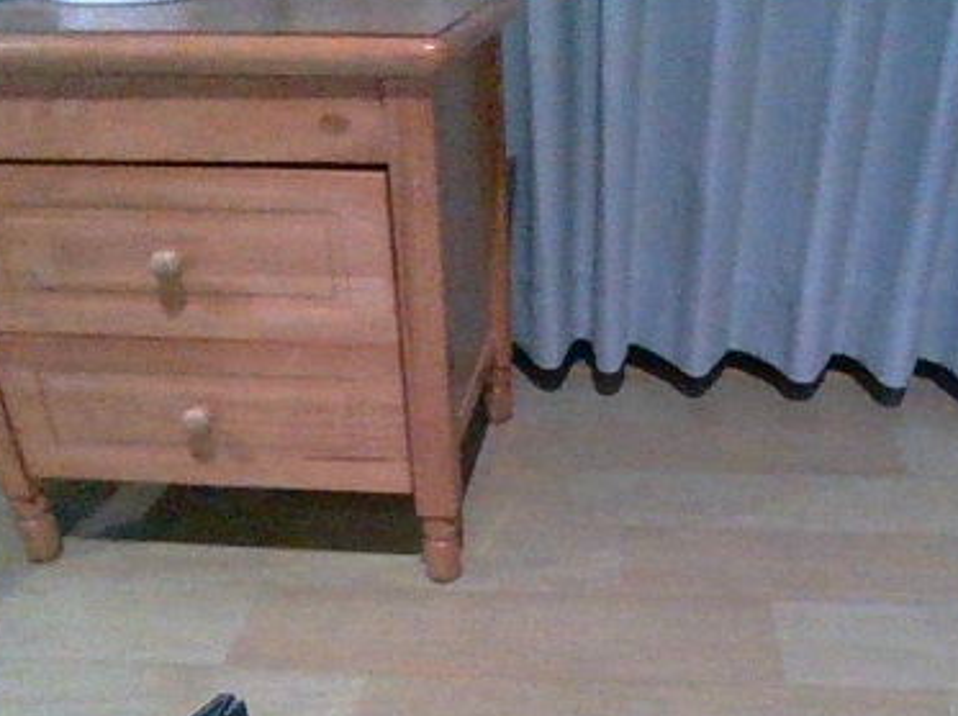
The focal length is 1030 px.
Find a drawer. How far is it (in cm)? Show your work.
Position in the image: (260, 252)
Edges: (163, 338), (167, 168)
Apparent size = √((167 - 163)² + (338 - 168)²) = 170 px
True size ≈ 14.2 cm
Depth = focal length × true size / apparent size = 1030 × 14.2 / 170 = 86.0 cm
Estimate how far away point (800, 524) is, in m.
1.113
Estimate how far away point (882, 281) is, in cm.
111.1
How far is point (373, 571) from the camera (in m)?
1.042
